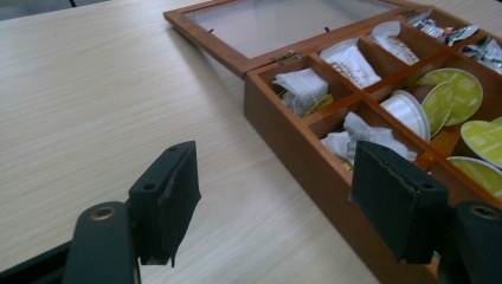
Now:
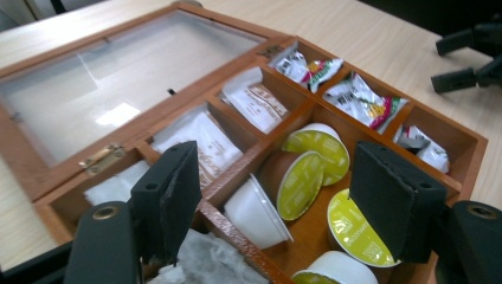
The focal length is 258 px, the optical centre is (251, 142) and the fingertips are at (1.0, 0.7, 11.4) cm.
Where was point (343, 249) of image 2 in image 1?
[478, 155]
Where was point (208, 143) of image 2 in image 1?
[357, 69]
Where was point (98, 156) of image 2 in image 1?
[284, 55]
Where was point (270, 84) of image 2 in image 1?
[406, 38]
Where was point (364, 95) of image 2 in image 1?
[497, 57]
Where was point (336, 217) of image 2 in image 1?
[470, 135]
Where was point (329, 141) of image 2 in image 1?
[466, 81]
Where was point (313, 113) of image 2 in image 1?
[446, 62]
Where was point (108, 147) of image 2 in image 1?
[289, 52]
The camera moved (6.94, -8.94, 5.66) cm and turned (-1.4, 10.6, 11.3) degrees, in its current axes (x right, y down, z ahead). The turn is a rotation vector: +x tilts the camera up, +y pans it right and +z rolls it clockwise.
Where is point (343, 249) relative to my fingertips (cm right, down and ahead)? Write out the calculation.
In image 1: (478, 155)
Lens distortion: small
With the camera's turn undone = (478, 155) rotated by (1.4, -10.6, -11.3) degrees = (403, 113)
Shift in y = 113 - 249 = -136 px
Pixels from centre = 113 - 142 = -29 px
Depth = (focal length * move down - pixels from centre * move ahead) / shift = (258 * (-8.94) - (-29) * 5.66) / (-136) = (-2306.52 - (-164.14)) / (-136) = -2142.38 / (-136) = 15.8 cm
Right of the camera = (x - centre x) * depth / focal length = (343 - 251) * 15.8 / 258 = 5.6 cm
Down from the camera = (y - centre y) * depth / focal length = (249 - 142) * 15.8 / 258 = 6.6 cm
Offset = (right, down, depth) - fingertips = (5.6, 6.6, 15.8) - (1.0, 0.7, 11.4) = (4.6, 5.9, 4.4) cm
Would closing now pinch that exact spot? no
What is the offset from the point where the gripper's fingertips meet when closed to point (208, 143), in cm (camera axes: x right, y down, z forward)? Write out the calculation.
In image 1: (357, 69)
Lens distortion: small
With the camera's turn undone = (357, 69) rotated by (1.4, -10.6, -11.3) degrees = (290, 52)
Shift in y = 52 - 143 = -91 px
Pixels from centre = 52 - 142 = -90 px
Depth = (focal length * move down - pixels from centre * move ahead) / shift = (258 * (-8.94) - (-90) * 5.66) / (-91) = (-2306.52 - (-509.4)) / (-91) = -1797.12 / (-91) = 19.7 cm
Right of the camera = (x - centre x) * depth / focal length = (208 - 251) * 19.7 / 258 = -3.3 cm
Down from the camera = (y - centre y) * depth / focal length = (143 - 142) * 19.7 / 258 = 0.1 cm
Offset = (right, down, depth) - fingertips = (-3.3, 0.1, 19.7) - (1.0, 0.7, 11.4) = (-4.3, -0.6, 8.3) cm
Would closing now pinch that exact spot? no
